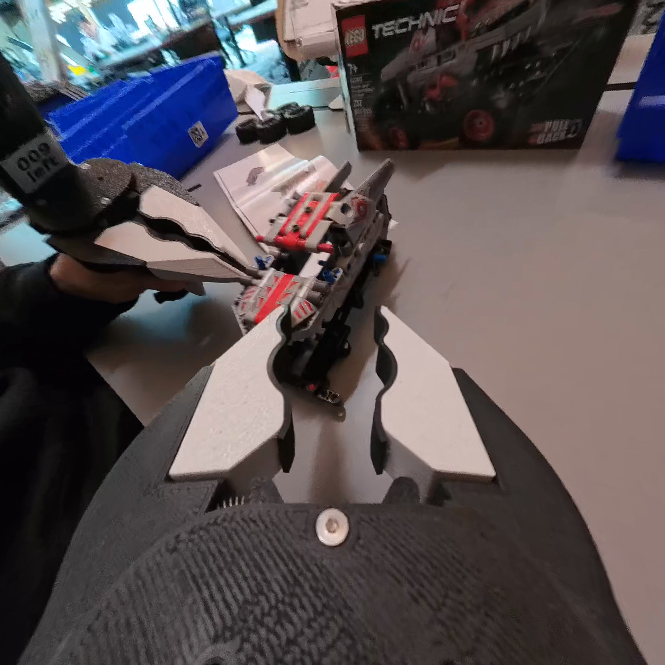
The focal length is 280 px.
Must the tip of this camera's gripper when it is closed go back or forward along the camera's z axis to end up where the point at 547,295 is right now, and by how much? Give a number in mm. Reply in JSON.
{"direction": "forward", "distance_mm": 47}

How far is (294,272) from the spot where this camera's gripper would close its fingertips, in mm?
49

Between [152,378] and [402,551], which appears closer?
[402,551]

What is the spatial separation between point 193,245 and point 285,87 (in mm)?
784

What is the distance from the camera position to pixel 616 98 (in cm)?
31.9

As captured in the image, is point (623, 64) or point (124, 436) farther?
point (623, 64)

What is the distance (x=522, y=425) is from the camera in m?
0.158

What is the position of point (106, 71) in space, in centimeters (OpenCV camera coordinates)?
(-248.5, -286.9, 306.3)

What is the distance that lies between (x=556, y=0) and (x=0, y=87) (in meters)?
0.388

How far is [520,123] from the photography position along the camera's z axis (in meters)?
0.292

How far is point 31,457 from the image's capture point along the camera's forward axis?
0.658 ft

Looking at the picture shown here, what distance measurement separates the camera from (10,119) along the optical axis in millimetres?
160

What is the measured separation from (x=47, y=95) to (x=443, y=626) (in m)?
1.876

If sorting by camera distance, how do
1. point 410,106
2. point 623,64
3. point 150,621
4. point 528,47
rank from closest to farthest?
1. point 150,621
2. point 528,47
3. point 410,106
4. point 623,64

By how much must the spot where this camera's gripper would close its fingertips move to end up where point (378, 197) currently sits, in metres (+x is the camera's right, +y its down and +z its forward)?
(0.034, -0.086, 0.056)

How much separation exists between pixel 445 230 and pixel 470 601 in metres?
0.279

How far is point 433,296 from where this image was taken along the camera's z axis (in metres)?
0.226

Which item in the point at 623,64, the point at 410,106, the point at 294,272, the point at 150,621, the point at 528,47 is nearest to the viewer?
the point at 150,621

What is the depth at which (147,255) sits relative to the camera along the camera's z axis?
18.4cm

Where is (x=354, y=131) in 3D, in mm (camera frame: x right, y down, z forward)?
(31, -285, 395)

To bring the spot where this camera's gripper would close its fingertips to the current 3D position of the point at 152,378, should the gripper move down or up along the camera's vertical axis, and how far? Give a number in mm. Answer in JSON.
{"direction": "down", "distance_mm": 56}

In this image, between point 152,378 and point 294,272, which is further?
point 152,378

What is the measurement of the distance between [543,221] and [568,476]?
8.13 inches

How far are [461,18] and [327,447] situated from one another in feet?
1.281

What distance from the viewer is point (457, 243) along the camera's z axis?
254 millimetres

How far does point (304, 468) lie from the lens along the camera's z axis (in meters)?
0.175

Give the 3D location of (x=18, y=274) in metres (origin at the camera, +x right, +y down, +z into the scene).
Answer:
(-0.289, -0.054, 0.257)
